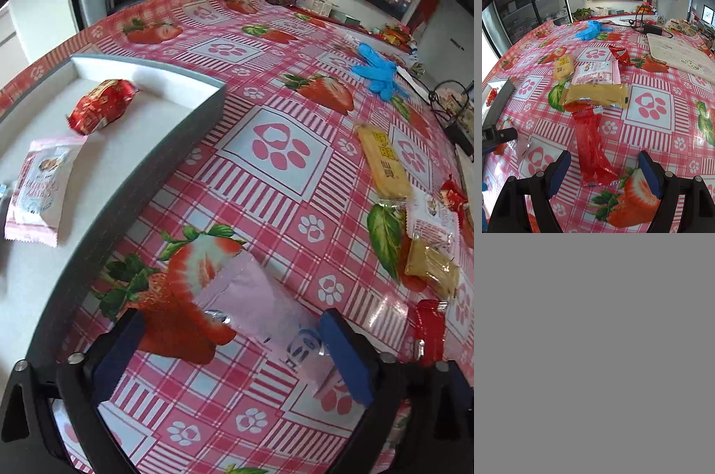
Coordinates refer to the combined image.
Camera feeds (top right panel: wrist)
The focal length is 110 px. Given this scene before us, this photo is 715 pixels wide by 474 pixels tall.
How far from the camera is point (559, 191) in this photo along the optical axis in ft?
0.342

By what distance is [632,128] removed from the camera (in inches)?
5.16

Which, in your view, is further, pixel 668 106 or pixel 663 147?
pixel 668 106

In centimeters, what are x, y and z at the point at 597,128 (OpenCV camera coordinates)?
(-0.1, 1.3, 12.4)

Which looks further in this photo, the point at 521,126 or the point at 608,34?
the point at 608,34

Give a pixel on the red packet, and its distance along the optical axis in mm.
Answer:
(591, 143), 115 mm

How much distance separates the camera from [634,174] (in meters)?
0.105

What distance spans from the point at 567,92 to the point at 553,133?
6.3 centimetres

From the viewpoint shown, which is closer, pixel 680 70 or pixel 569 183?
pixel 569 183

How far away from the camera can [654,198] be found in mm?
87

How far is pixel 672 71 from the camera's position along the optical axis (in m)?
0.175

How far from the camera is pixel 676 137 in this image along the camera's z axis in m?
0.116

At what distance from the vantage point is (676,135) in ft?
0.386

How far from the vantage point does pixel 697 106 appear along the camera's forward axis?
130 mm

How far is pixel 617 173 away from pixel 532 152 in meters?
0.119

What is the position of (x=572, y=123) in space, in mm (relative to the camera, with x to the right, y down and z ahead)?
(-35, 9, 146)

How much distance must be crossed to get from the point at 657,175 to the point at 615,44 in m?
0.295

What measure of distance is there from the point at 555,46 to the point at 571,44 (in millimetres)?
71
